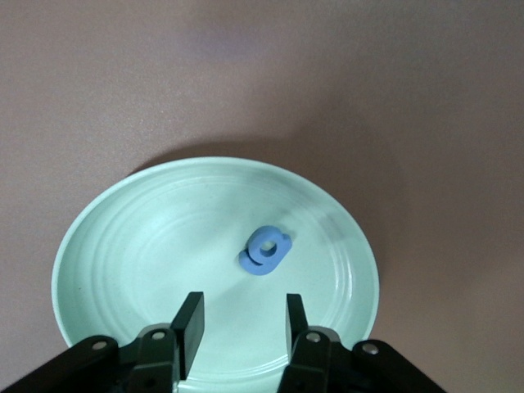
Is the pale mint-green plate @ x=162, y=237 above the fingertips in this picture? yes
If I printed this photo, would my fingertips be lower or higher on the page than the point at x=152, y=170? lower
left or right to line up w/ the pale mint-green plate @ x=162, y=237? left
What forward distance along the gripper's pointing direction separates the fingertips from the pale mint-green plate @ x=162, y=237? around 0.042 m
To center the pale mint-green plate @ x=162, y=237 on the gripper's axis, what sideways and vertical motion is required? left by 0.055 m, up by 0.035 m
